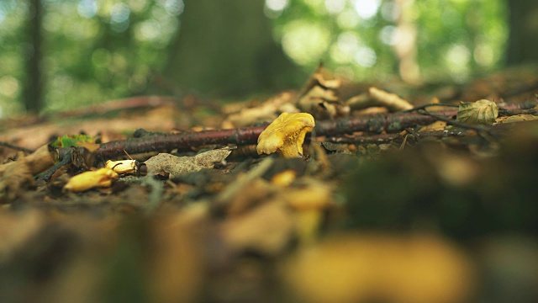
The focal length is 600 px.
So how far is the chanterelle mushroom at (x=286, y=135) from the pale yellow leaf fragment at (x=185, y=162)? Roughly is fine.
0.07 m
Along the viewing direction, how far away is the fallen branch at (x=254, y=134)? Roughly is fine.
0.44 m
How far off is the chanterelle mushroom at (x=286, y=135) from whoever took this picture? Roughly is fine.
0.41 m
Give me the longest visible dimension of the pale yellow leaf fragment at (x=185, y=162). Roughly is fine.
0.06 m
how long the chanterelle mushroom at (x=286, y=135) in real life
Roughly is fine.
0.04 m
